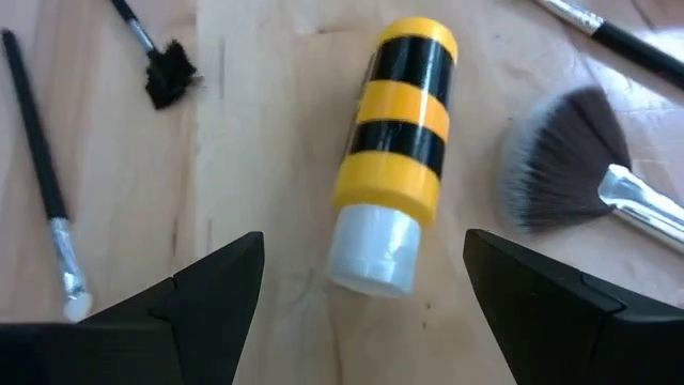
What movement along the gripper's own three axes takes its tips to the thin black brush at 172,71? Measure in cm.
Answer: 8.2 cm to the left, 5.1 cm up, 6.0 cm forward
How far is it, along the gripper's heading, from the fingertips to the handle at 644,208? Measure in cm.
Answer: 1.8 cm
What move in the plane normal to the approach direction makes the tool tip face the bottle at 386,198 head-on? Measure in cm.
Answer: 0.3 cm to the right, 1.8 cm up
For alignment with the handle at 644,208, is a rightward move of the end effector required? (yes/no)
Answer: yes
